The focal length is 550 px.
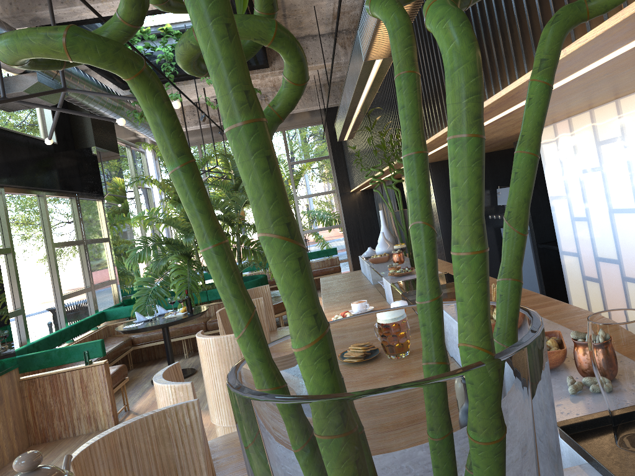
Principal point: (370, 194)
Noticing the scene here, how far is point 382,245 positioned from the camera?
14.3 feet

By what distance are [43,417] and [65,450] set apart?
21.5 inches

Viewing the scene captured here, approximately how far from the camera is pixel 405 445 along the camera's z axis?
26cm

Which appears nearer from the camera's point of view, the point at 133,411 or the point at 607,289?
the point at 607,289

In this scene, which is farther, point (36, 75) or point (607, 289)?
point (36, 75)

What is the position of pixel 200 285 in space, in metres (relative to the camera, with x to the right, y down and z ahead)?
(-2.70, 1.46, 8.77)

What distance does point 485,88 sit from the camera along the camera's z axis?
2720 mm

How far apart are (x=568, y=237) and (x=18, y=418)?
5.20 m

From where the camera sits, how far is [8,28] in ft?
15.9

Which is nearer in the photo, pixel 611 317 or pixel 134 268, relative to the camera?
pixel 611 317

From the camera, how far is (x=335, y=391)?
0.28 m

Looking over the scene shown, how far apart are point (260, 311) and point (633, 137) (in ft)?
9.31

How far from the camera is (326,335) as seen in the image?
0.28 metres

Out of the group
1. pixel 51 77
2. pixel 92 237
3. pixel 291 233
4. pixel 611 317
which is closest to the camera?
pixel 291 233

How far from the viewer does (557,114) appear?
3.72 metres

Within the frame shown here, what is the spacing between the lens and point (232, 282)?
364mm

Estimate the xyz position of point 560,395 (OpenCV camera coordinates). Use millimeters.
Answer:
(392, 414, 1130)

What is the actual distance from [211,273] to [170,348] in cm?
710

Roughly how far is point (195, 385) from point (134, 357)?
2.36m

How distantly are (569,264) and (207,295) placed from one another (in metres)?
5.59

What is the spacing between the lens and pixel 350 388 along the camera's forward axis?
1.45 ft

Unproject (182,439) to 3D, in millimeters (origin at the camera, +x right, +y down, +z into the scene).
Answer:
(-621, 812, 1823)

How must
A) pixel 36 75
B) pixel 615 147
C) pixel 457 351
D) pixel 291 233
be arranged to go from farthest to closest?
pixel 36 75 → pixel 615 147 → pixel 457 351 → pixel 291 233
